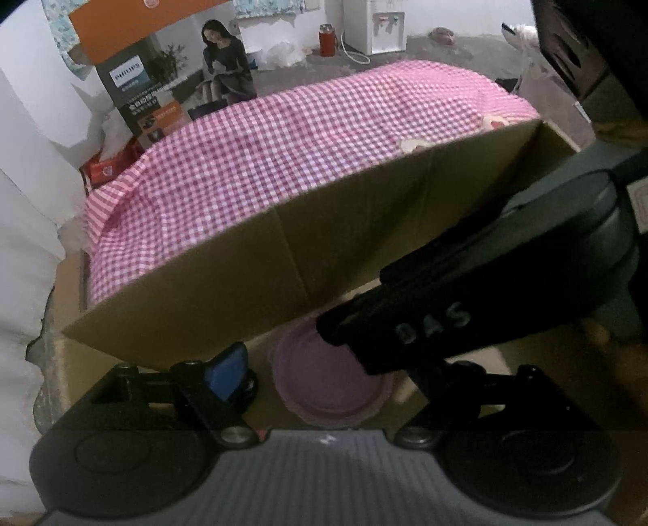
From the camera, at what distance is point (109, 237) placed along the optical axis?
0.25 meters

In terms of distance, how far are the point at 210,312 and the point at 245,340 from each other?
5.4 centimetres

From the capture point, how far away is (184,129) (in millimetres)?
270

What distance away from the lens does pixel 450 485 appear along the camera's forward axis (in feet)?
0.14

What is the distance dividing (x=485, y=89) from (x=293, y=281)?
385 millimetres

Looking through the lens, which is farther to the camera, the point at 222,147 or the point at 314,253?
the point at 222,147

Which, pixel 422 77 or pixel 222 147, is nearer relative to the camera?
pixel 222 147

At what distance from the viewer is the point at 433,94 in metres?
0.30

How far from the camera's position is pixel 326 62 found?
1208 millimetres

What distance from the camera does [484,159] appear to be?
0.15 m

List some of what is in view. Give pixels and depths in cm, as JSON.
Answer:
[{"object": "red flask", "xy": [327, 41], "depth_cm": 117.2}, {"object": "pink gingham cloth", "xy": [304, 141], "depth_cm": 28.0}, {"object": "white dispenser", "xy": [376, 24], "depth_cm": 107.2}, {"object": "printed carton", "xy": [149, 93], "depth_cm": 66.2}, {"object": "round purple dish", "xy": [324, 388], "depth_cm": 17.8}]

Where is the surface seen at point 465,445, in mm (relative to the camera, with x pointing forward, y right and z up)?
(53, 30, -36)

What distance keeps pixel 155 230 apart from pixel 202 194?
58mm

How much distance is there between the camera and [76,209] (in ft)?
3.07

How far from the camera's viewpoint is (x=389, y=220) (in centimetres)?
16.1

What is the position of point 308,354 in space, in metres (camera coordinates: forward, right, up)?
(0.186, -0.011, -0.048)

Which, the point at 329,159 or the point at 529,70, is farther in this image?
the point at 529,70

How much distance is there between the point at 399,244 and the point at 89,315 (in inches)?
7.05
